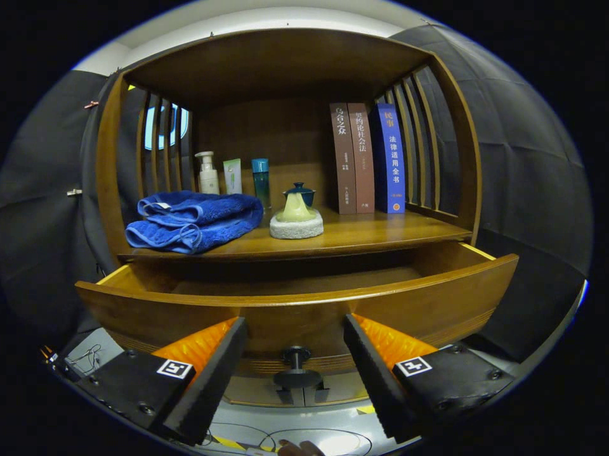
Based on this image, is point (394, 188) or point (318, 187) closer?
point (394, 188)

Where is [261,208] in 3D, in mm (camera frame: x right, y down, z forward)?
(-77, -42, 369)

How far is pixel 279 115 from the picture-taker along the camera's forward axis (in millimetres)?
493

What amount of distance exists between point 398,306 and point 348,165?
31.6 centimetres

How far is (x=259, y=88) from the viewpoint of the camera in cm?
39.9

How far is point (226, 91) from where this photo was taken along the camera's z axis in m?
0.380

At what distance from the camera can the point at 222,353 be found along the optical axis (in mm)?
81

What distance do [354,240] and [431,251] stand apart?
0.159m

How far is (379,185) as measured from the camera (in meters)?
0.405

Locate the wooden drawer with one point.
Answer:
[297,303]

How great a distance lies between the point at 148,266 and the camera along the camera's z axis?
0.255 m

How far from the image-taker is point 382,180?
0.388 meters

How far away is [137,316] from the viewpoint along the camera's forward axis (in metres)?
0.130

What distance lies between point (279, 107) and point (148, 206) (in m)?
0.450

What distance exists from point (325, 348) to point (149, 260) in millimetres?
244

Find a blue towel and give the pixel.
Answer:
[192,222]

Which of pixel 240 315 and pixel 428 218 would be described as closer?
pixel 240 315

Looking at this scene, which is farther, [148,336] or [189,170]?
[189,170]

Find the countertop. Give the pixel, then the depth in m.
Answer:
(366, 238), 0.250 m

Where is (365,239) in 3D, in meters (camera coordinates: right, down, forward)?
(0.074, 0.016, 0.244)
